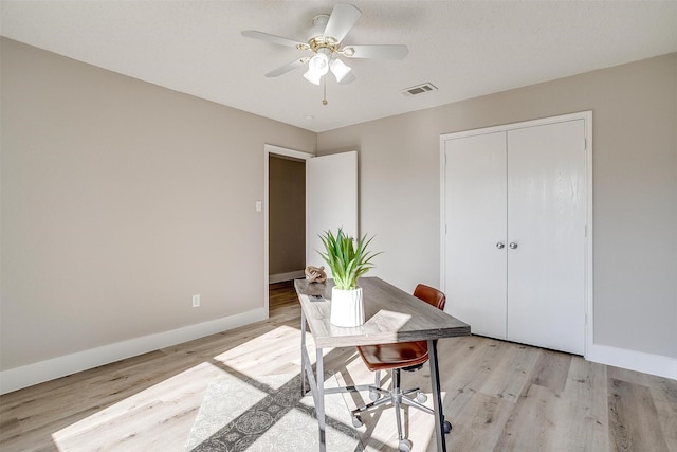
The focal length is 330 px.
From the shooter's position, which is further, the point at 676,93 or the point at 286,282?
the point at 286,282

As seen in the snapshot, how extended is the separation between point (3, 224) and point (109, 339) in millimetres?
1176

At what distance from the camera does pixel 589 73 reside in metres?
2.86

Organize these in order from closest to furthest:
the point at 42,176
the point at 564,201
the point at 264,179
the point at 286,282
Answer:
1. the point at 42,176
2. the point at 564,201
3. the point at 264,179
4. the point at 286,282

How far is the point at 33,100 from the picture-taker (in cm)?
242

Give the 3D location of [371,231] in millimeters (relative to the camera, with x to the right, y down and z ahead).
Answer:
(435, 69, 4254)

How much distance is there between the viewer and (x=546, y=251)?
305 centimetres

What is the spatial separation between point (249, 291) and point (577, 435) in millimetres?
3226

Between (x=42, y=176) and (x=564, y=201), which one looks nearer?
(x=42, y=176)

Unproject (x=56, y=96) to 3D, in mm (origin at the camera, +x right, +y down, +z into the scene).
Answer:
(-2186, -1001, 2527)

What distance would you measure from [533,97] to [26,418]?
4.65 m

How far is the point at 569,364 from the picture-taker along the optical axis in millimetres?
2754

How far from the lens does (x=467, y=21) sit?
2117mm

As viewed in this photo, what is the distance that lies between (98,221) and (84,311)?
0.74 m

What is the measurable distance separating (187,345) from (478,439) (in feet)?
8.76

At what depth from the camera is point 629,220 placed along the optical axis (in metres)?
2.68

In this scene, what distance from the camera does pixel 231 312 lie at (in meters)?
3.75

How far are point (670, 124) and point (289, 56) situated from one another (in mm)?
3014

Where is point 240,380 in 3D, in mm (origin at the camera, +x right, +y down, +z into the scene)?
(-742, 1171, 2471)

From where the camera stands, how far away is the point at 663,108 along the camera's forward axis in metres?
2.55

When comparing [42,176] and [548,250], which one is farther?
[548,250]

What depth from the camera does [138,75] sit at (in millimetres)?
2906

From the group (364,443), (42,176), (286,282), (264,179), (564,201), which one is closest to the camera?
(364,443)
